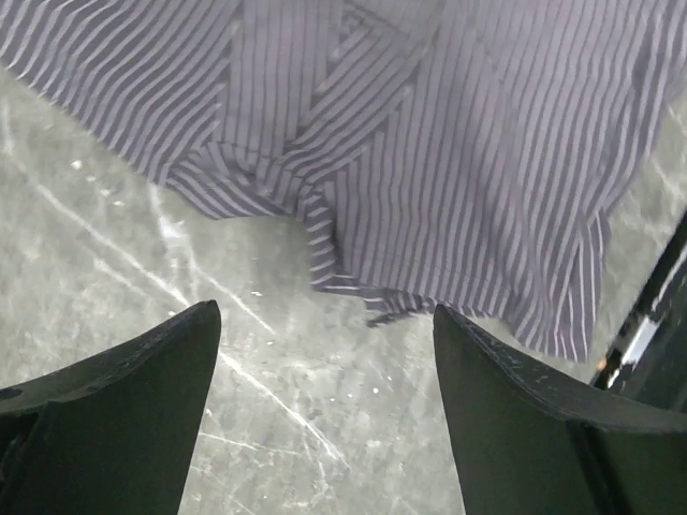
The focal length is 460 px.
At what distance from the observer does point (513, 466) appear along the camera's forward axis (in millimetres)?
79

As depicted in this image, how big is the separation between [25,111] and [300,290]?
0.575ft

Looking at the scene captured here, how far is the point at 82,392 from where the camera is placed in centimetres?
7.7

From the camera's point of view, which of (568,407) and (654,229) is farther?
(654,229)

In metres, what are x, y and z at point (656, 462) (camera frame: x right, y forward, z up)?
(0.032, 0.047, -0.021)

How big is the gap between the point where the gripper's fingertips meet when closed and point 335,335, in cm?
12.2

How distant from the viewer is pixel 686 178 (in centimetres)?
26.4

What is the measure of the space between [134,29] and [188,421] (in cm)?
21.4

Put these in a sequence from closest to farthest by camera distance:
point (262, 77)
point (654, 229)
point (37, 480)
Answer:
1. point (37, 480)
2. point (262, 77)
3. point (654, 229)

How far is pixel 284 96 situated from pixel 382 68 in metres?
0.055

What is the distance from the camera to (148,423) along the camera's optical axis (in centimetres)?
9.6

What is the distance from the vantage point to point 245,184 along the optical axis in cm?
25.5

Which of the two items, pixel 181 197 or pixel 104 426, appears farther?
pixel 181 197

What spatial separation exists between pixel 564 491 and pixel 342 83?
0.747ft

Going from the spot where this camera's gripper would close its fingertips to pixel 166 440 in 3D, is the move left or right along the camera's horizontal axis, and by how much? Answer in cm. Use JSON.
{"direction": "left", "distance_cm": 3.5}

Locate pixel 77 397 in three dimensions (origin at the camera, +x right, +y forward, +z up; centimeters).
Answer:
(-4.2, 7.3, -2.2)

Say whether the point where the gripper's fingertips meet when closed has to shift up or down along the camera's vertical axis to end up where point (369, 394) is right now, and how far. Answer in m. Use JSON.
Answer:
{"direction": "down", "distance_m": 0.063}

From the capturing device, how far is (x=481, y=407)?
0.319ft

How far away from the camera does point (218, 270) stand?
0.261 metres

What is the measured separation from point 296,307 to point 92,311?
0.379 feet

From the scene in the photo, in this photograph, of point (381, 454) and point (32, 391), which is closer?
point (32, 391)

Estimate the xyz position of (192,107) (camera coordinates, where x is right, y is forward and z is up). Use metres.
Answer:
(-0.081, 0.248, 0.080)

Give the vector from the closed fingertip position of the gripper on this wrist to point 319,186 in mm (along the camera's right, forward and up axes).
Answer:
(-8, 107, 58)

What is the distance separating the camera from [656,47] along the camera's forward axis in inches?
9.97

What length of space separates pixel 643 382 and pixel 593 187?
4.90 inches

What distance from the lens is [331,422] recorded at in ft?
0.905

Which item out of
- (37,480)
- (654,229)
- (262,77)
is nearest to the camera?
(37,480)
